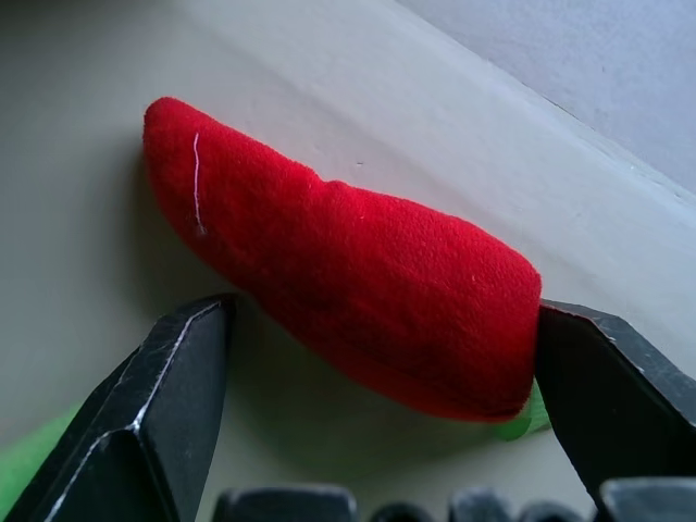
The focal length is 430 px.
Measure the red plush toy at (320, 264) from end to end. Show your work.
True size ≈ 8.3 cm
Endpoints: (157, 196), (533, 353)
Apparent size = √((533 - 157)² + (353 - 196)²) = 407 px
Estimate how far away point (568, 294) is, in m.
0.110
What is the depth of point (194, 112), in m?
0.092
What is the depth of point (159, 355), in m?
0.068
